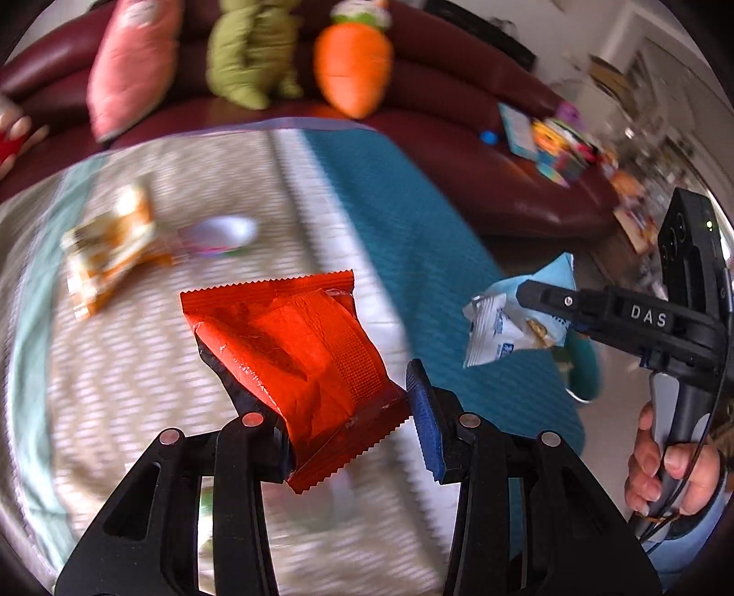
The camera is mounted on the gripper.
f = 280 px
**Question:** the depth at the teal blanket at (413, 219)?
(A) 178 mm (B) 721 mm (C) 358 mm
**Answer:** C

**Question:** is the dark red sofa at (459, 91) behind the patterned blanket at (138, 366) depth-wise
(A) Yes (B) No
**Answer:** A

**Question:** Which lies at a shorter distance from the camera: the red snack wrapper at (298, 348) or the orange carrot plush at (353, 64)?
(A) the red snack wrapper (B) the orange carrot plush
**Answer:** A

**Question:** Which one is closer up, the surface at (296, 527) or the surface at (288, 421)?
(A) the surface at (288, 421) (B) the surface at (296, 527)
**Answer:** A

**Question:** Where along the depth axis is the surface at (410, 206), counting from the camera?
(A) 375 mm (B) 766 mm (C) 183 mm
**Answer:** A

